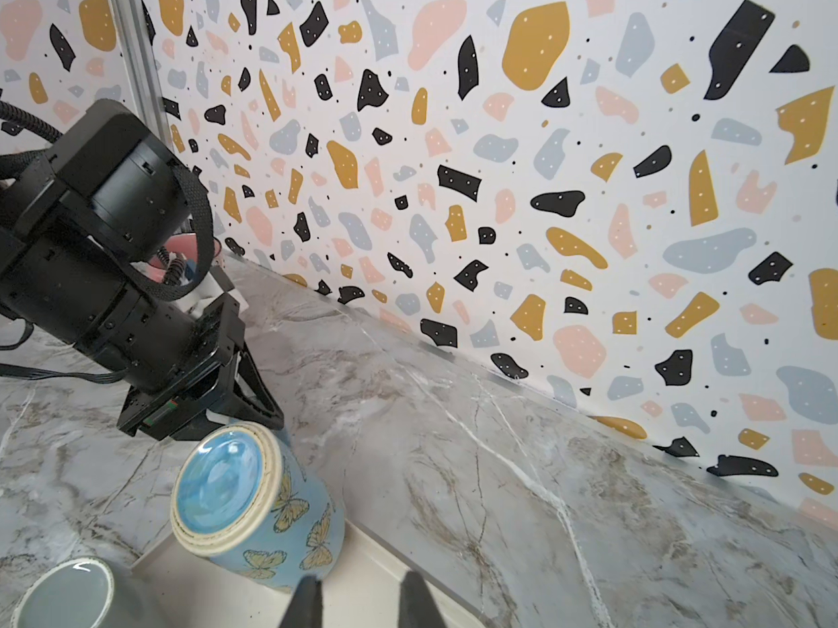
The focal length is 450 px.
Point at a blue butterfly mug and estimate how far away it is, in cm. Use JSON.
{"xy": [257, 517], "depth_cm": 26.5}
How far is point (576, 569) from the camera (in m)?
0.385
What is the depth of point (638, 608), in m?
0.362
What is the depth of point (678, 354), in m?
0.457
